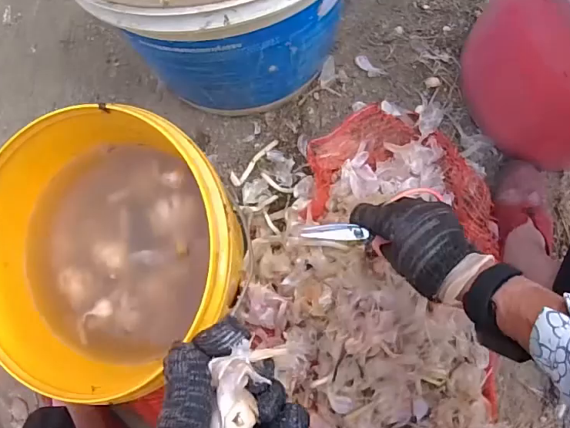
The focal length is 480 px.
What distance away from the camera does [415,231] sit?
421 millimetres

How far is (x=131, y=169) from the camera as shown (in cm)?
49.1

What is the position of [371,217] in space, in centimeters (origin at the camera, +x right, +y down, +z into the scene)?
(8.1, 0.2, 44.6)

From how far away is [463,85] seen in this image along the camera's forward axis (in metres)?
0.622

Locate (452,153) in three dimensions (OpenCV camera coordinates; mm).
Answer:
(224, -89, 617)

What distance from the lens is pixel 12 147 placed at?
1.284ft

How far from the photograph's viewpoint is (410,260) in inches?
16.59

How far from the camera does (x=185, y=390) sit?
22.9 cm

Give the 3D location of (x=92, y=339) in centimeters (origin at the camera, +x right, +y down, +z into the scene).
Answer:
(-21.5, 12.8, 48.0)

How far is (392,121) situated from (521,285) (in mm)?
330

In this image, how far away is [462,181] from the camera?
24.09 inches

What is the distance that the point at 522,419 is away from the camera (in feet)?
1.896

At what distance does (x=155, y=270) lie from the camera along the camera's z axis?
489 mm
